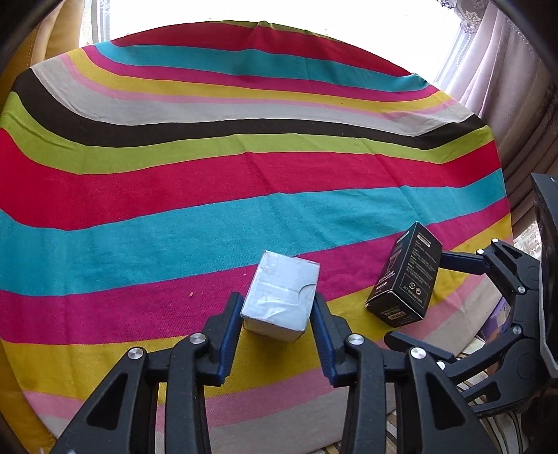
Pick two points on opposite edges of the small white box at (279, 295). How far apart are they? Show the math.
Physical size ≈ 3.2 cm
Edges: (249, 286), (312, 306)
Apparent size = √((312 − 249)² + (306 − 286)²) = 66 px
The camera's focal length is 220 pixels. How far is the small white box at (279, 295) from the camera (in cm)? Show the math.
Depth = focal length × physical size ÷ apparent size = 220 × 3.2 ÷ 66 = 10.7 cm
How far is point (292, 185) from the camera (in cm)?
20.4
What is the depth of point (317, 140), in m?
0.258
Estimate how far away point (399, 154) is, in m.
0.297
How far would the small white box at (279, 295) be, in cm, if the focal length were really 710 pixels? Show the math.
Depth = focal length × physical size ÷ apparent size = 710 × 3.2 ÷ 66 = 34.4 cm
